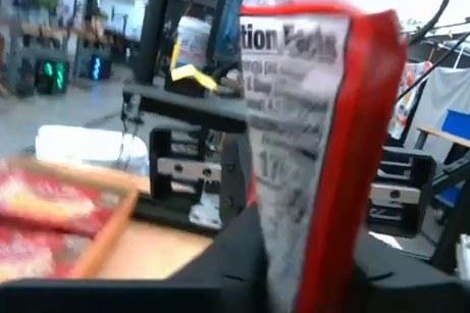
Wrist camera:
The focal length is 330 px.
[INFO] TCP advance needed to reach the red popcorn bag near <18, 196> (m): 0.249
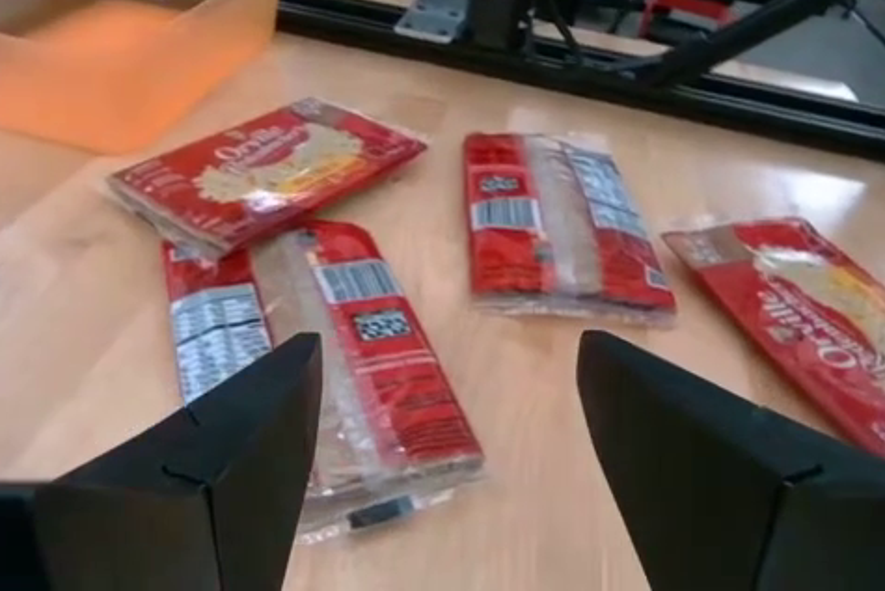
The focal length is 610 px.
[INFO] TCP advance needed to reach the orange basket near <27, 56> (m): 0.252
